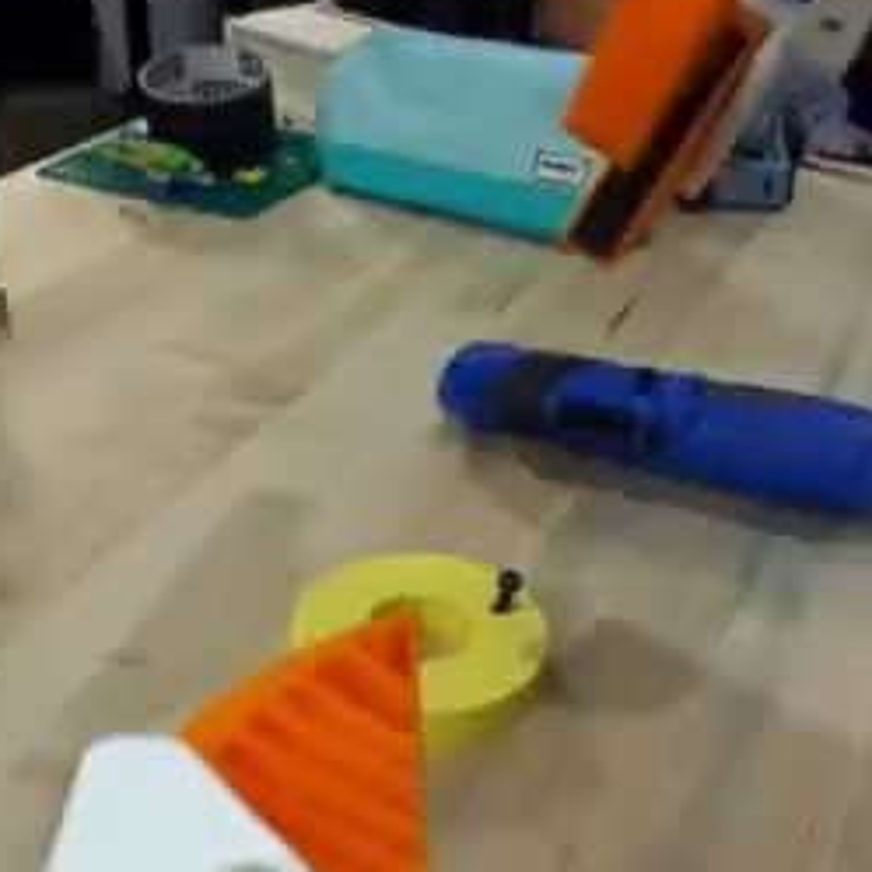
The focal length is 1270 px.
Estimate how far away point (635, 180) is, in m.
0.377
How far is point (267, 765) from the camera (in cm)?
15.7
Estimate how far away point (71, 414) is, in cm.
57.8
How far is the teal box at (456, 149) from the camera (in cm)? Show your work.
True span ≈ 10.0 cm
Endpoints: (447, 211), (473, 41)
Span in the image = √((473 − 447)² + (211 − 41)²) = 172 px
Depth = focal length × true span / span in the image = 1270 × 10.0 / 172 = 73.8 cm
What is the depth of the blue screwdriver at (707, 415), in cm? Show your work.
True span ≈ 4.3 cm
Endpoints: (695, 481), (714, 378)
Span in the image = √((714 − 695)² + (481 − 378)²) = 105 px
Depth = focal length × true span / span in the image = 1270 × 4.3 / 105 = 52.0 cm
